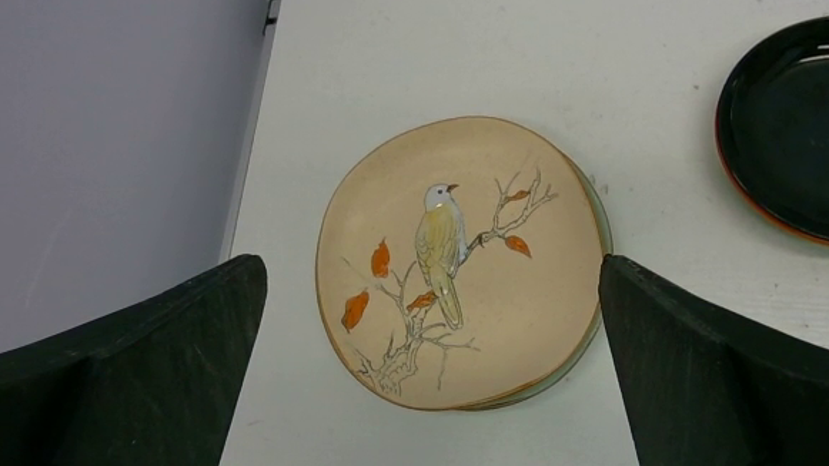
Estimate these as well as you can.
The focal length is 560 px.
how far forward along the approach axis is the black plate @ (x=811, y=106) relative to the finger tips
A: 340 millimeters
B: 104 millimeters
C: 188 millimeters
C: 188 millimeters

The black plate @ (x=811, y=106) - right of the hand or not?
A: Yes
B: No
A: Yes

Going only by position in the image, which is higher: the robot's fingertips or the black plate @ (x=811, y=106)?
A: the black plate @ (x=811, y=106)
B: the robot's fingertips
A: the black plate @ (x=811, y=106)

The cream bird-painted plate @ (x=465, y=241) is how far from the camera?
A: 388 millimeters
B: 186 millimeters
A: 388 millimeters

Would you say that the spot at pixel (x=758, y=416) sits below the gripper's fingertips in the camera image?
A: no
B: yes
B: yes

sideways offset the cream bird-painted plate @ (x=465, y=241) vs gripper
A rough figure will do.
Right 16 millimeters.

